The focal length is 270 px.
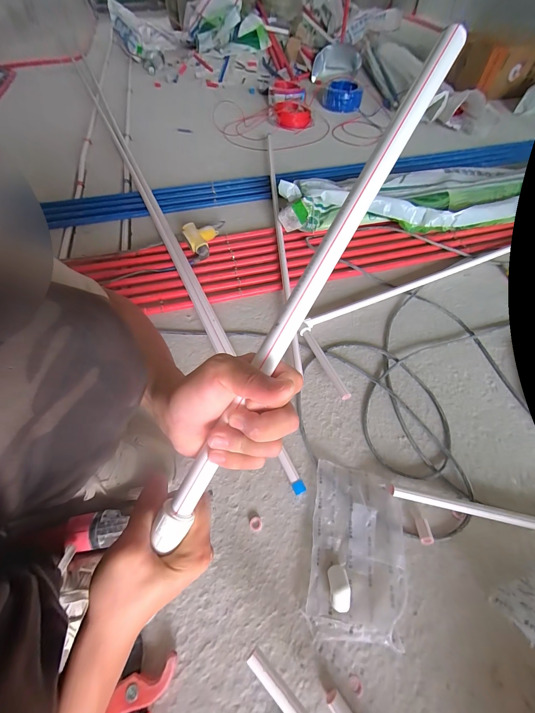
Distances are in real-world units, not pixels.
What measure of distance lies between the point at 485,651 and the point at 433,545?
0.14m

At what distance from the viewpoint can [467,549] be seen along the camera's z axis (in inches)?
17.96

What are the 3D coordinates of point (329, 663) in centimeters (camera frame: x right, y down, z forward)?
(8.9, 44.3, 38.8)

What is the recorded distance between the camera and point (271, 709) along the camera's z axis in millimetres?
371

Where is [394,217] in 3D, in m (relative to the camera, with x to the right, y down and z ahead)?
(0.388, -0.425, 0.820)

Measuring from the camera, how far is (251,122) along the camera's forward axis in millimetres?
1355

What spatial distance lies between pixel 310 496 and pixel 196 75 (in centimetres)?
242.6

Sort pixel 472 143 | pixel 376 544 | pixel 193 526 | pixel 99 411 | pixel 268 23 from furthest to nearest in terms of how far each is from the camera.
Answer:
1. pixel 268 23
2. pixel 472 143
3. pixel 376 544
4. pixel 193 526
5. pixel 99 411

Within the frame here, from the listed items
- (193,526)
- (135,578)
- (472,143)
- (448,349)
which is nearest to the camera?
(135,578)

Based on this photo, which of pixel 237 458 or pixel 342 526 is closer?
pixel 237 458

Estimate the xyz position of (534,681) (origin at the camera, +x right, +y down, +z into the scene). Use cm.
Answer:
(37.7, 46.0, 38.0)

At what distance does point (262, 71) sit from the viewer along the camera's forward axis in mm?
1693

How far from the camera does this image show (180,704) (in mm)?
374

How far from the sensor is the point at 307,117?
135.7 centimetres

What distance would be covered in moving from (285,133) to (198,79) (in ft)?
3.05

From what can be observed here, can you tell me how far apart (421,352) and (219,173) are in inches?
55.50

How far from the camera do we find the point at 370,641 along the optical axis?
388 millimetres

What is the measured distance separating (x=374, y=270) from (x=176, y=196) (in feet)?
2.49

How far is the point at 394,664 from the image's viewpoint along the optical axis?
0.39 metres

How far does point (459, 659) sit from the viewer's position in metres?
0.39

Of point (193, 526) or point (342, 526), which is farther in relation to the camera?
point (342, 526)

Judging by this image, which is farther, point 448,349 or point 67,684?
point 448,349

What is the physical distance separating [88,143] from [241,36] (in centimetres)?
135.1
